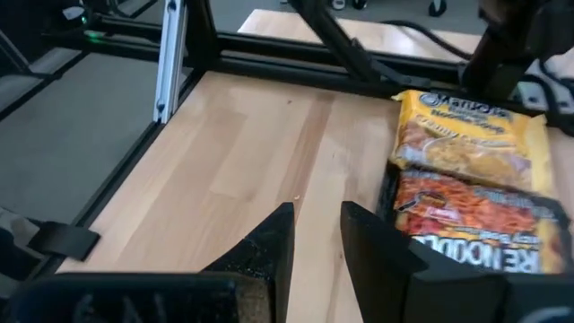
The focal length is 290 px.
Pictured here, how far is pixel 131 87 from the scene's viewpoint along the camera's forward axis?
1680mm

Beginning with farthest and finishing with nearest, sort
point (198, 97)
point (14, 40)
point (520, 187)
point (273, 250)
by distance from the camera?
1. point (14, 40)
2. point (198, 97)
3. point (520, 187)
4. point (273, 250)

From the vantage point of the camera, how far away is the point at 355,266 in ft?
0.290

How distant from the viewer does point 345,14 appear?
7.139 ft

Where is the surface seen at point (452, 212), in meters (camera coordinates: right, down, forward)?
(0.130, 0.039, 0.228)

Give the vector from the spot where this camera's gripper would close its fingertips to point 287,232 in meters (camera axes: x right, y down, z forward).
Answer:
(-0.011, 0.000, -0.030)

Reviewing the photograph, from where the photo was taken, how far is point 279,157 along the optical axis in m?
0.309

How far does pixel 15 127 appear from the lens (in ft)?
4.916

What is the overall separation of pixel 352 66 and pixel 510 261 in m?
0.243

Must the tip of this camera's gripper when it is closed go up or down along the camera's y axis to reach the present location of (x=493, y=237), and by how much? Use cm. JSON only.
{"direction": "down", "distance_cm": 3.7}

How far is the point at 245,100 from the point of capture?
366 mm

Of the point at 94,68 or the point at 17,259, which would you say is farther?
the point at 94,68

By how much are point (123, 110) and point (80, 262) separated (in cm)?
153.9

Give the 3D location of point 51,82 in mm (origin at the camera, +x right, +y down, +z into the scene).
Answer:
(-1435, -491, 1740)

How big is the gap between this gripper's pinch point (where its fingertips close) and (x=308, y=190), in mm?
174

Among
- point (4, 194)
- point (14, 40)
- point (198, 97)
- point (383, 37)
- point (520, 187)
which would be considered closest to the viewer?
point (520, 187)

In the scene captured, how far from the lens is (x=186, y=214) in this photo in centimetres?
27.0

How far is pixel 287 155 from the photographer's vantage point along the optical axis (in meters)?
0.310

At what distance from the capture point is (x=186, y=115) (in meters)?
0.353

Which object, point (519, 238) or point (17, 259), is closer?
point (519, 238)

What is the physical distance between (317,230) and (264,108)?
17.1 centimetres

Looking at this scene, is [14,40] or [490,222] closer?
[490,222]

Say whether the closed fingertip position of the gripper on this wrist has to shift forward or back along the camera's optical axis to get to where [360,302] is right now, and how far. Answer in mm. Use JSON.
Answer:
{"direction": "back", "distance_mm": 23}

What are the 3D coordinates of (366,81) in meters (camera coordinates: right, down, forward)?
(0.094, -0.099, 0.350)

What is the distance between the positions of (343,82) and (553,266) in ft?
0.864

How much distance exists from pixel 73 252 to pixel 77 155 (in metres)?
1.407
